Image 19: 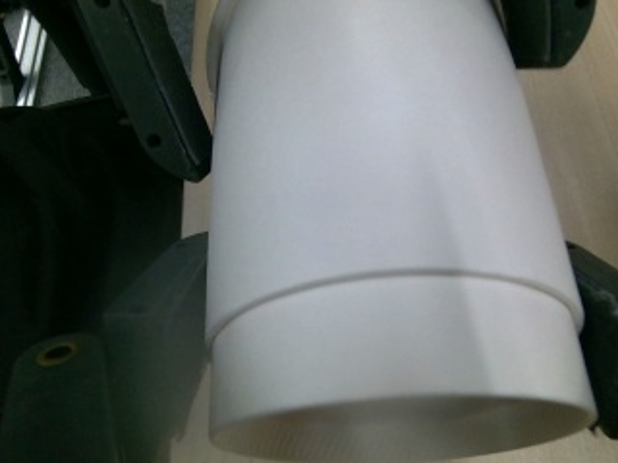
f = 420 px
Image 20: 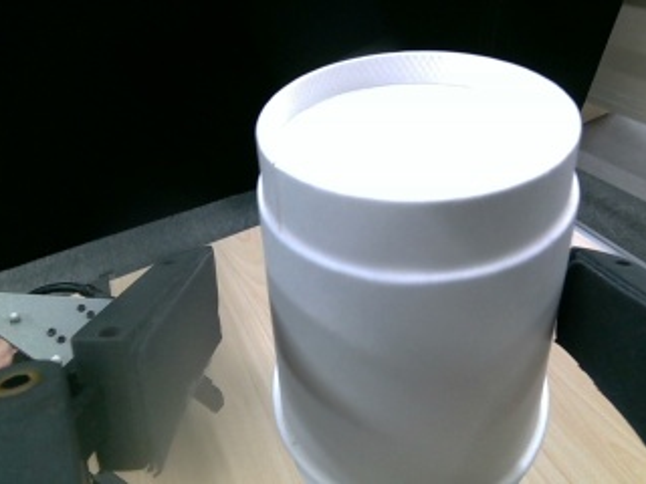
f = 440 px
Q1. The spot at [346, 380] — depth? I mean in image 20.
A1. I'd estimate 3.5 inches.

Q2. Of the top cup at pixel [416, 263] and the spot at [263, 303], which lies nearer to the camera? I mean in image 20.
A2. It's the top cup at pixel [416, 263].

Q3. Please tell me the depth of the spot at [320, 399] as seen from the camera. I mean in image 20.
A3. 3.3 inches.

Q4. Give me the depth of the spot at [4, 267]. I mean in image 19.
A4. The camera is 8.2 inches from the spot at [4, 267].

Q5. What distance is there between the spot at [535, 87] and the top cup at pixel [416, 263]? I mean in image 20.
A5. About 2.2 inches.

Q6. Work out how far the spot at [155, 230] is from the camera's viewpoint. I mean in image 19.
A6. Close to 9.5 inches.

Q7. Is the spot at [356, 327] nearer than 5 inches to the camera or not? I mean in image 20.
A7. Yes

